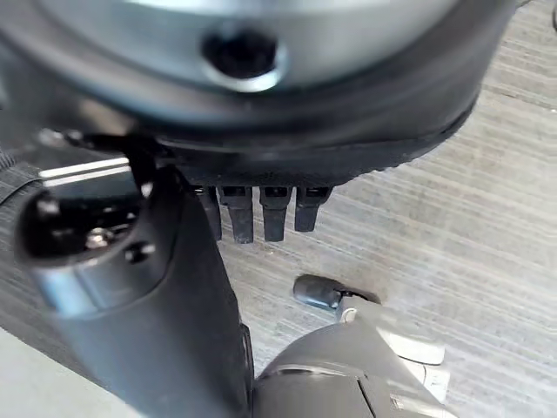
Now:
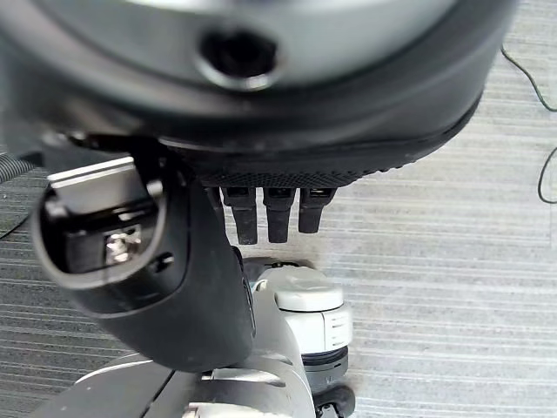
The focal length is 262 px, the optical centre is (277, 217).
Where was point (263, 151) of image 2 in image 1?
on the gripper
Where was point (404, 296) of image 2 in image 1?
[458, 366]
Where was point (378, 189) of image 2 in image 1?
[467, 251]
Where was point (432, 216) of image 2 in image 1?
[517, 297]
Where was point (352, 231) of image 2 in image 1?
[425, 283]
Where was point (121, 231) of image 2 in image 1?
moved
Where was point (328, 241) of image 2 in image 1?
[397, 284]
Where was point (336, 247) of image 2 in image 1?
[403, 293]
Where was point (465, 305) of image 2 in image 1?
[518, 396]
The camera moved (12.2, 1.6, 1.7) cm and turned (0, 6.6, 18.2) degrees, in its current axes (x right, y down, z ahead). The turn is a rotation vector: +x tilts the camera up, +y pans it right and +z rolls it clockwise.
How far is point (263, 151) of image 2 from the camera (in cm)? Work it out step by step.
In image 1: it moves with the camera, so can't triangulate
Estimated depth ~ 6.4 cm
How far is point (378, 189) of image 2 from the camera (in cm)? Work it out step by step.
In image 1: (467, 251)
Lens distortion: small
With the camera's turn undone = (467, 251) rotated by (0, -6.6, -18.2) degrees = (426, 196)
Shift in x = 426 - 378 = 48 px
Pixels from centre = 426 - 277 = 149 px
Depth = (focal length * move right - pixels from centre * move ahead) / shift = (262 * 12.2 - 149 * 1.7) / 48 = (3196.4 - 253.3) / 48 = 2943.1 / 48 = 61.3 cm
